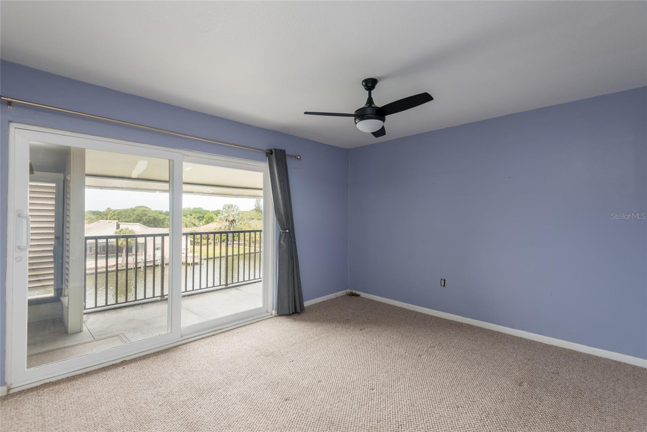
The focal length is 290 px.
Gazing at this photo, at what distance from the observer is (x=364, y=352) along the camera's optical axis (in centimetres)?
291

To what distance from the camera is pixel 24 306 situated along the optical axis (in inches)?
91.1

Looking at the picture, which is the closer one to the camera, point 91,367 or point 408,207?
point 91,367

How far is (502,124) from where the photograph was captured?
346 cm

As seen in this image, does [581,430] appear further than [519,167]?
No

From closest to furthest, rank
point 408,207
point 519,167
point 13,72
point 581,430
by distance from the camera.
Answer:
1. point 581,430
2. point 13,72
3. point 519,167
4. point 408,207

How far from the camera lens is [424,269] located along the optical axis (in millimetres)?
4145

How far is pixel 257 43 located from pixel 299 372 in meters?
2.61

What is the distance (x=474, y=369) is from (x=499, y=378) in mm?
206

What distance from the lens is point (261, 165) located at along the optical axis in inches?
153

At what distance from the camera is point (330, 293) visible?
4801 millimetres

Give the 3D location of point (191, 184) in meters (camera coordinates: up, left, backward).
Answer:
(0.38, 1.56, -3.44)

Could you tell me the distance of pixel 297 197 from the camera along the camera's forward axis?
432cm

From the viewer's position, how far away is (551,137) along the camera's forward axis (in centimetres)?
313

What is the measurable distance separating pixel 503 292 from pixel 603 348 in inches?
36.7

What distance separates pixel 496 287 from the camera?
3.49 metres

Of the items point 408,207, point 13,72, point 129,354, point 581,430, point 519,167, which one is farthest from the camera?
point 408,207

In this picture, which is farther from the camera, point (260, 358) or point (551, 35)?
point (260, 358)

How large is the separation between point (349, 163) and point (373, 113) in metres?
2.66

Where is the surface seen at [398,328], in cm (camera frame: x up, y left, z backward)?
(-136, -92, -356)

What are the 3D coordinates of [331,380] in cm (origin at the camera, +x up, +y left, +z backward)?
(-136, -7, -242)

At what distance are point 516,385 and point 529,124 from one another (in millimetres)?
2653

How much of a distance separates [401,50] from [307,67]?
72 cm
